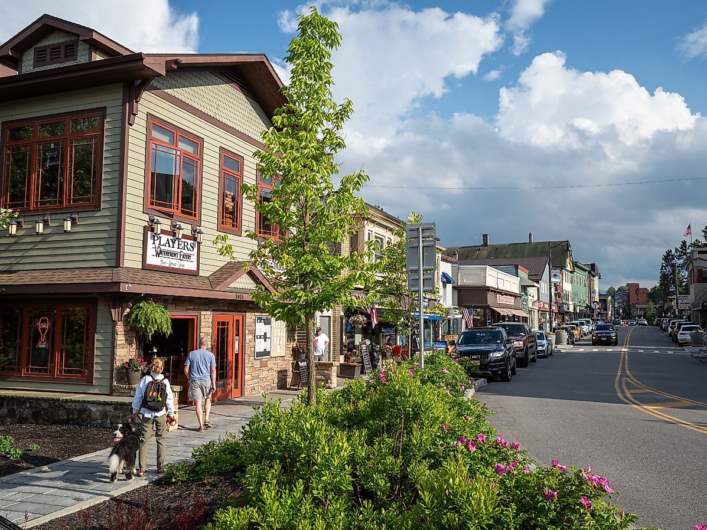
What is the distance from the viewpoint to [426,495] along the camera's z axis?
3.56m

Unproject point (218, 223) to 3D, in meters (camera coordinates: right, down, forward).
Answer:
(-3.53, -1.09, 14.64)

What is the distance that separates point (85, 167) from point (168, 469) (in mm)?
7888

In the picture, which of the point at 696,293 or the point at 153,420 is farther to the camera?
the point at 696,293

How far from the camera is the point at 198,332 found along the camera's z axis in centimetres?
1366

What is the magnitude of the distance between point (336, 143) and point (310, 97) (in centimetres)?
87

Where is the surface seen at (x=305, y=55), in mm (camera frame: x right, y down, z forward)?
(-766, -3372, 8953)

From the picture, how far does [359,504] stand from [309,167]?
5485 mm

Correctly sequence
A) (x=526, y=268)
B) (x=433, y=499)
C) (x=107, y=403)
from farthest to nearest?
(x=526, y=268) → (x=107, y=403) → (x=433, y=499)

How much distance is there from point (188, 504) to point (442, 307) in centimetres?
1421

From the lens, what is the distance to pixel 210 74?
1492 centimetres

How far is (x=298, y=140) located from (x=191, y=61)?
6373mm

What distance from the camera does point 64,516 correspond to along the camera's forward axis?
243 inches

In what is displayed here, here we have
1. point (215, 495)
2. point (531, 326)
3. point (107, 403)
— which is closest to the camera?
point (215, 495)

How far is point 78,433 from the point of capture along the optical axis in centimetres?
1077

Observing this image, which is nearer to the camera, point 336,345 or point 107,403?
point 107,403

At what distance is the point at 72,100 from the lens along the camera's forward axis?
12.6 m

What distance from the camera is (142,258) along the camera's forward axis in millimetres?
12171

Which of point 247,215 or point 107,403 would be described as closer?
point 107,403

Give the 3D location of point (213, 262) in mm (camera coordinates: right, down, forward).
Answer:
(-3602, -53, 14428)

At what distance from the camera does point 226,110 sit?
15520 mm

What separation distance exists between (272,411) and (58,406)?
7.78 metres

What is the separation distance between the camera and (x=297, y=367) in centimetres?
1669
